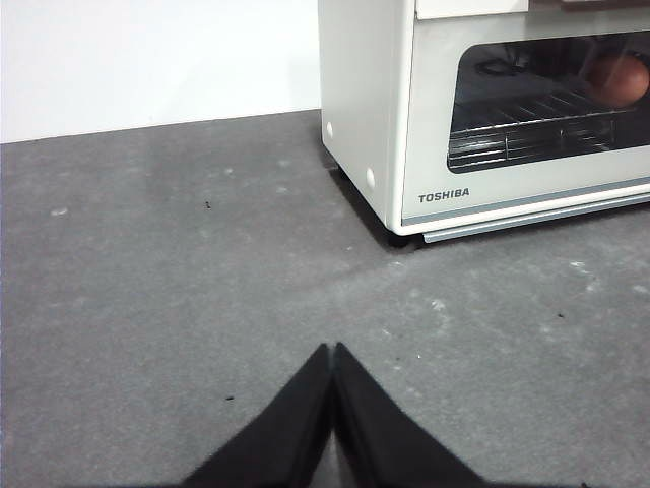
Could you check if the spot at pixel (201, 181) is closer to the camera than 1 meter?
Yes.

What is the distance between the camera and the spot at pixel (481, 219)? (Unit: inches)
About 14.5 inches.

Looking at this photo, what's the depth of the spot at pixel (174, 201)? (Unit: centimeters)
About 47.4 centimeters.

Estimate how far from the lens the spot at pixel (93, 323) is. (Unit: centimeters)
About 32.0 centimeters.

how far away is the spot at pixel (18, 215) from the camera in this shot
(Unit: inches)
About 18.0 inches.

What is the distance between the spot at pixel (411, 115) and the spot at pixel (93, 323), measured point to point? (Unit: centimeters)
About 25.8 centimeters.

